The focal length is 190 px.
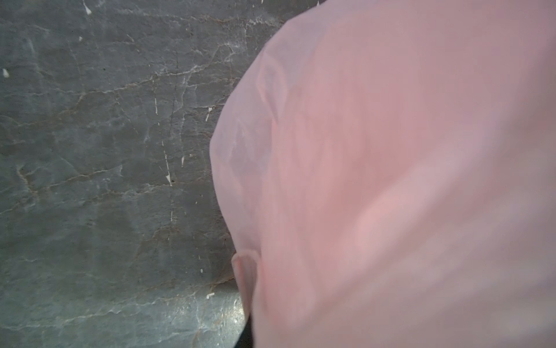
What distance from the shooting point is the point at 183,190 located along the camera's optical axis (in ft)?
0.384

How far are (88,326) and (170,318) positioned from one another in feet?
0.134

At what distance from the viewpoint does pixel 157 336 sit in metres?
0.110

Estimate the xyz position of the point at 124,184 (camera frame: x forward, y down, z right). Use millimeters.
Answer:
(112, 10, -88)

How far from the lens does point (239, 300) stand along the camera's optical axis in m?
0.118

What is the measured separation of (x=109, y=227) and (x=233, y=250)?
2.78 inches

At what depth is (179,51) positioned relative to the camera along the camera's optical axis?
122 millimetres

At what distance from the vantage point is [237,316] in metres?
0.117

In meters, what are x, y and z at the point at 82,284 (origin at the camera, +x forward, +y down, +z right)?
(0.106, 0.060, -0.106)

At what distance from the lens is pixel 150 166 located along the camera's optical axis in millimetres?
115

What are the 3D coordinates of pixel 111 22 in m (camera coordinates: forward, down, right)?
(0.117, -0.081, -0.100)

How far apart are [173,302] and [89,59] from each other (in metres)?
0.140

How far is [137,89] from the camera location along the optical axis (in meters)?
0.116

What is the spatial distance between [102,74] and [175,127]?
0.163 ft

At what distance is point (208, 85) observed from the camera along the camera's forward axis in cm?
12.3

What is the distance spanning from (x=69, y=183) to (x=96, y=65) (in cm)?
6.5

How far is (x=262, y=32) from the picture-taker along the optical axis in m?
0.131

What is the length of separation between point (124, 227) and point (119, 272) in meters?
0.023
